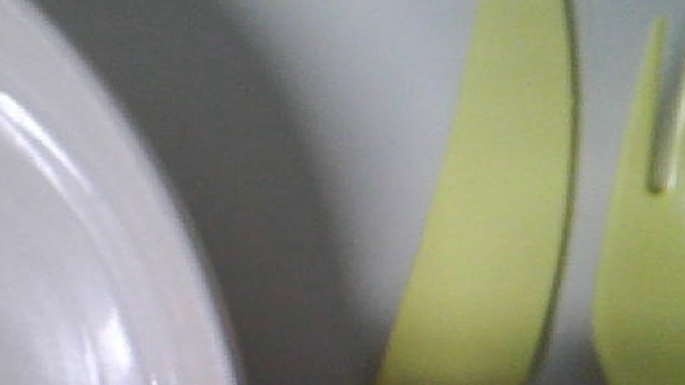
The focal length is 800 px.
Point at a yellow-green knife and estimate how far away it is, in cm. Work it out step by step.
Position in the image: (465, 346)
Endpoints: (421, 242), (555, 280)
Span in pixels = √((555 − 421)² + (280 − 242)²) = 139 px
Real span ≈ 2.1 cm
Depth = focal length × real span / span in pixels = 800 × 2.1 / 139 = 12.1 cm
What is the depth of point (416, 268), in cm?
12.9
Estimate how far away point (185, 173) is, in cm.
15.4
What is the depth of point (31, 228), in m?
0.143
